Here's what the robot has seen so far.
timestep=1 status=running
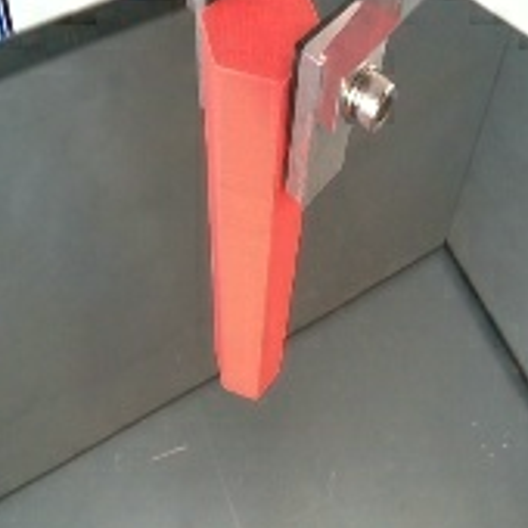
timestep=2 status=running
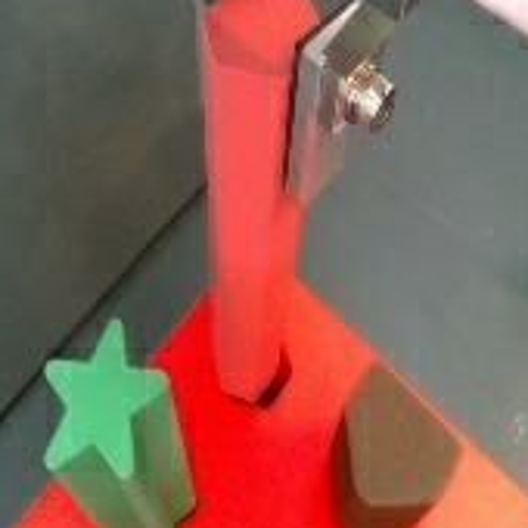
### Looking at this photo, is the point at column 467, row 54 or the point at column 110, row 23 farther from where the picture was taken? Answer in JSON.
{"estimate": "point at column 467, row 54"}

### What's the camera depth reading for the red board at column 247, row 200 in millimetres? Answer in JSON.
{"estimate_mm": 146}

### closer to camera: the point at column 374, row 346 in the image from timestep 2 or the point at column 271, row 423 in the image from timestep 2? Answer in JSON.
{"estimate": "point at column 271, row 423 in the image from timestep 2"}

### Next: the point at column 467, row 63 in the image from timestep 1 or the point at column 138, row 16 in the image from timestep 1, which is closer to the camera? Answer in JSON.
{"estimate": "point at column 138, row 16 in the image from timestep 1"}

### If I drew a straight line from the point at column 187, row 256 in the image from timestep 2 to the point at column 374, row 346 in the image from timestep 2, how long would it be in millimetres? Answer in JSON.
{"estimate_mm": 130}

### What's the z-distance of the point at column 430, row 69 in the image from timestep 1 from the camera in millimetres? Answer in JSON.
{"estimate_mm": 410}

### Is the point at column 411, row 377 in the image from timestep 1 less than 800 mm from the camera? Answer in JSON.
{"estimate": true}

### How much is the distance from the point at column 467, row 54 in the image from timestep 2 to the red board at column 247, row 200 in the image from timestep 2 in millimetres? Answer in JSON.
{"estimate_mm": 366}

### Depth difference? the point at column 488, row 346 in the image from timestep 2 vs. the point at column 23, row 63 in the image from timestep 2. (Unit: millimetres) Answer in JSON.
{"estimate_mm": 42}

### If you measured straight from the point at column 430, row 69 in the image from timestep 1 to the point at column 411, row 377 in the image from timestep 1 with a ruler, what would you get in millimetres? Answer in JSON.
{"estimate_mm": 193}

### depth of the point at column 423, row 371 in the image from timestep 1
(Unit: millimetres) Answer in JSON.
{"estimate_mm": 415}

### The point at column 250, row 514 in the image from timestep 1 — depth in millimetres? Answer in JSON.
{"estimate_mm": 363}

